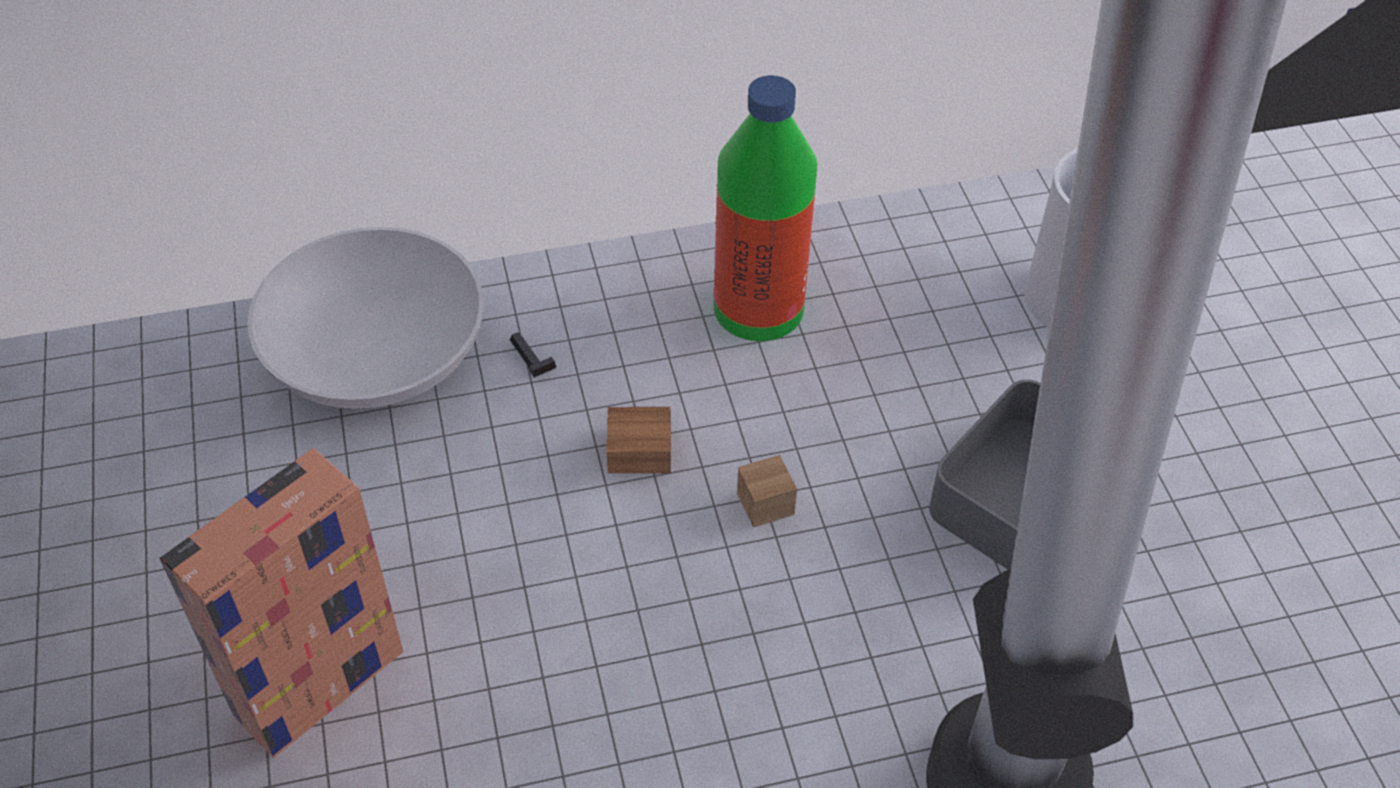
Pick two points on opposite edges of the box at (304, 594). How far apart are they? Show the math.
Real size ≈ 10.6 cm
Endpoints: (209, 663), (374, 544)
Apparent size = √((374 - 209)² + (663 - 544)²) = 203 px
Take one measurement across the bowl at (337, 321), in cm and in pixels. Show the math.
Real size ≈ 15.9 cm
Endpoints: (249, 334), (482, 301)
Apparent size = √((482 - 249)² + (334 - 301)²) = 235 px
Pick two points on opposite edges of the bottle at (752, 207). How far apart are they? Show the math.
Real size ≈ 6.4 cm
Endpoints: (716, 206), (813, 210)
Apparent size = √((813 - 716)² + (210 - 206)²) = 97 px
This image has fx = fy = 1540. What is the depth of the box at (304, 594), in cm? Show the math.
Depth = focal length · real size / apparent size = 1540 · 10.6 / 203 = 80.4 cm
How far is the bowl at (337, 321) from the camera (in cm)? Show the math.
Depth = focal length · real size / apparent size = 1540 · 15.9 / 235 = 104.2 cm
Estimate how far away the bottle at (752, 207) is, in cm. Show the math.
Depth = focal length · real size / apparent size = 1540 · 6.4 / 97 = 101.6 cm
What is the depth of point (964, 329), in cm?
110.0
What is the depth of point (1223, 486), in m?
1.014
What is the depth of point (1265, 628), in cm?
94.6
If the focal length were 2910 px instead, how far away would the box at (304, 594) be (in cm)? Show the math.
Depth = focal length · real size / apparent size = 2910 · 10.6 / 203 = 152.0 cm
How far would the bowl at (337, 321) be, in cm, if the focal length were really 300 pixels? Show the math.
Depth = focal length · real size / apparent size = 300 · 15.9 / 235 = 20.3 cm
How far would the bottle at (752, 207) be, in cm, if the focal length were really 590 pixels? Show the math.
Depth = focal length · real size / apparent size = 590 · 6.4 / 97 = 38.9 cm
